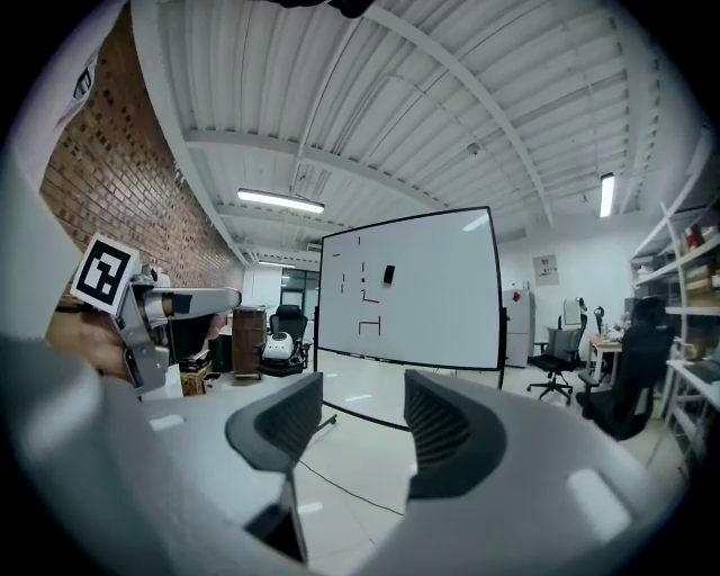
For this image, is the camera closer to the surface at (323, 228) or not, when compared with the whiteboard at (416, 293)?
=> No
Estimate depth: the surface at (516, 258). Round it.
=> 319 cm
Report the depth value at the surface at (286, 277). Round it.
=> 430 cm
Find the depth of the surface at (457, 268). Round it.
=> 86 cm
